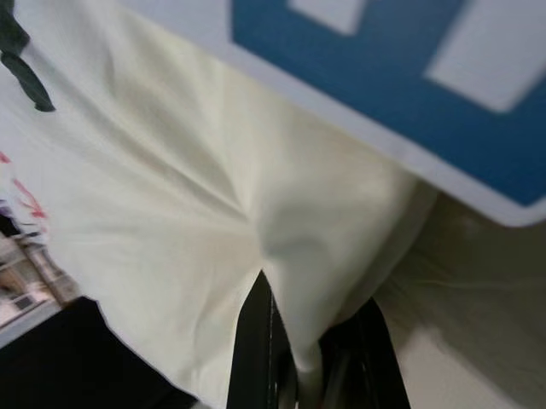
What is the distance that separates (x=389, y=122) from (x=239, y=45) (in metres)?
0.03

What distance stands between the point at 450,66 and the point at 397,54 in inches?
0.79

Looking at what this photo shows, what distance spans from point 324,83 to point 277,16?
1.4 centimetres

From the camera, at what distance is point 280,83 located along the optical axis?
0.07 metres

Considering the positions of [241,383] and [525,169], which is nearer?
[525,169]

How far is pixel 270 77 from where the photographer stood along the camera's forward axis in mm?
68

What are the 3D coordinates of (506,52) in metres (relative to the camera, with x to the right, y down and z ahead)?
(0.042, -0.027, 0.062)

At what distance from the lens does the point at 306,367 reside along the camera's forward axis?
0.226ft

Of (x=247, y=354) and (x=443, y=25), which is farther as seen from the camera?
(x=247, y=354)

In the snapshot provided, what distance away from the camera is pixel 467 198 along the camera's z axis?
0.08 m

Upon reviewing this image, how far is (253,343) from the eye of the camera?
0.231 ft

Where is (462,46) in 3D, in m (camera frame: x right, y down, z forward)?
(0.035, -0.029, 0.064)

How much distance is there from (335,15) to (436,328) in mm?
89

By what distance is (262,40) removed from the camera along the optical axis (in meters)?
0.06

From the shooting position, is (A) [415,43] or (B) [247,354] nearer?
(A) [415,43]

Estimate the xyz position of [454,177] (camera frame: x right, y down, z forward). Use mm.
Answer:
(39, -5, 76)

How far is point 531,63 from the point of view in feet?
0.18

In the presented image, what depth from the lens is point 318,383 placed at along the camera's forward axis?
0.226 feet

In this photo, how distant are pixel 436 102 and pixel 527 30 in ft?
0.05

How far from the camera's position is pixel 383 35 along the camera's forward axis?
0.158 feet
